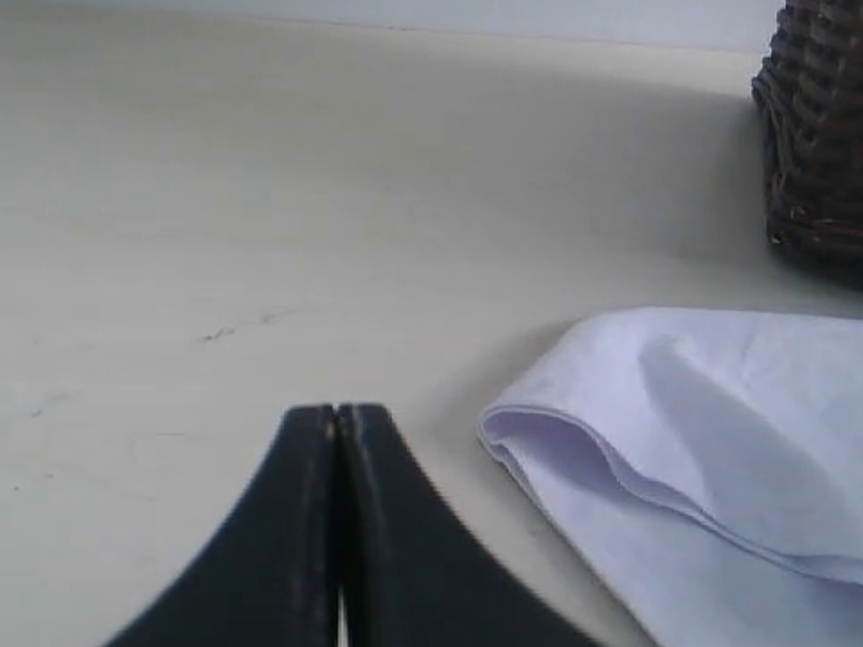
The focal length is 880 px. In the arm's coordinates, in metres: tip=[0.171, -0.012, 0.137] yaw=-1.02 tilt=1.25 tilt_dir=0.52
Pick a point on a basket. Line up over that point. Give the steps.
Basket: pixel (842, 76)
Spot straight below the gripper: below the picture
Error right in the picture ~ 0.247 m
Error up in the picture ~ 0.297 m
Picture right, in the arm's axes = (cos(yaw), sin(yaw)) = (cos(-1.02), sin(-1.02)) = (0.523, -0.852)
Picture up, in the arm's axes = (-sin(yaw), cos(yaw)) = (0.852, 0.523)
Move = error right * picture right + error up * picture up = 0.247 * (0.523, -0.852) + 0.297 * (0.852, 0.523) = (0.382, -0.055) m
New position = tip + move = (0.171, -0.012) + (0.382, -0.055) = (0.553, -0.067) m
Distance to move = sqrt(0.382**2 + (-0.055)**2) = 0.386 m
Already lined up (within 0.02 m)? 0.386 >= 0.02, so no
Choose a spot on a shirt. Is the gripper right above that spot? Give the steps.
Shirt: pixel (725, 453)
Spot straight below the gripper: below the picture
Error right in the picture ~ 0.169 m
Error up in the picture ~ 0.138 m
Picture right, in the arm's axes = (cos(yaw), sin(yaw)) = (cos(-1.02), sin(-1.02)) = (0.523, -0.852)
Picture up, in the arm's axes = (-sin(yaw), cos(yaw)) = (0.852, 0.523)
Move = error right * picture right + error up * picture up = 0.169 * (0.523, -0.852) + 0.138 * (0.852, 0.523) = (0.206, -0.072) m
New position = tip + move = (0.171, -0.012) + (0.206, -0.072) = (0.377, -0.084) m
Distance to move = sqrt(0.206**2 + (-0.072)**2) = 0.218 m
Lined up (within 0.02 m)? 0.218 >= 0.02, so no
